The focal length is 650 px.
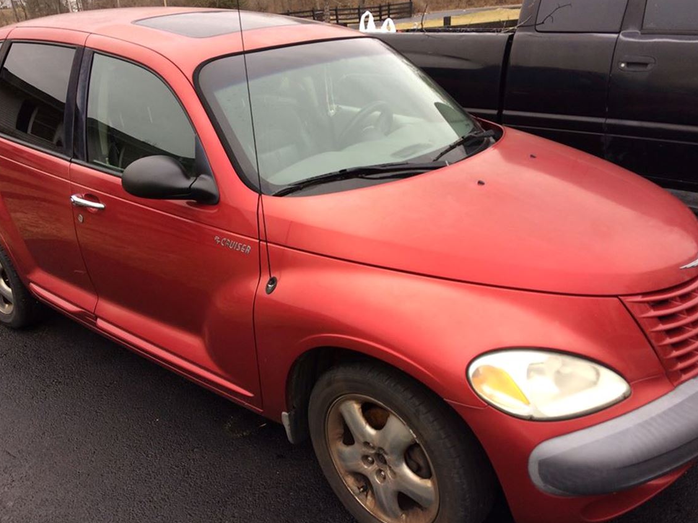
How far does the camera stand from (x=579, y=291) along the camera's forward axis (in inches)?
77.3

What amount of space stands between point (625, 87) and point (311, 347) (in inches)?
124

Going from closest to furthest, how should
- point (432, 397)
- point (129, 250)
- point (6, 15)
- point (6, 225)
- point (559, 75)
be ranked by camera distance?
point (432, 397) → point (129, 250) → point (6, 225) → point (559, 75) → point (6, 15)

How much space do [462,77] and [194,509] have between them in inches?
143

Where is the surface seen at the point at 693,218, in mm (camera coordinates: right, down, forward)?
(1363, -172, 2586)

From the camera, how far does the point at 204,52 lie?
8.92 ft

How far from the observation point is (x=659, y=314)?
1995 millimetres

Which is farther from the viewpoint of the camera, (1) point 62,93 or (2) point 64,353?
(2) point 64,353

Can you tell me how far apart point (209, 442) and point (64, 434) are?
2.37ft

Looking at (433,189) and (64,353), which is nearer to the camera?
(433,189)

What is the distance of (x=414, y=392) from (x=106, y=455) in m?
1.66

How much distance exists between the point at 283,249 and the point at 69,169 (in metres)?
1.35

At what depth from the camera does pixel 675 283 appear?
208cm

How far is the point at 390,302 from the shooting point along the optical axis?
2028 mm

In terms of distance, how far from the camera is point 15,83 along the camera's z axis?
11.4 feet

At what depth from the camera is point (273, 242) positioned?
2.34 metres

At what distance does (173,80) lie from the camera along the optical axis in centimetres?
261

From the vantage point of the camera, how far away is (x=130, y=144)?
2.85m

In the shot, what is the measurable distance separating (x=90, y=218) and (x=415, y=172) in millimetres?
1501

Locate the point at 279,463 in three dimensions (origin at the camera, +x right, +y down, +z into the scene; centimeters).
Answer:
(-30, 88, 285)

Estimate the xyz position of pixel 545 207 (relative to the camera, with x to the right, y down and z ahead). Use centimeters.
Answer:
(71, -20, 235)

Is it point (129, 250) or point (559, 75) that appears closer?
point (129, 250)

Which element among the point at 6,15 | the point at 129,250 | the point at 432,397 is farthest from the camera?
the point at 6,15
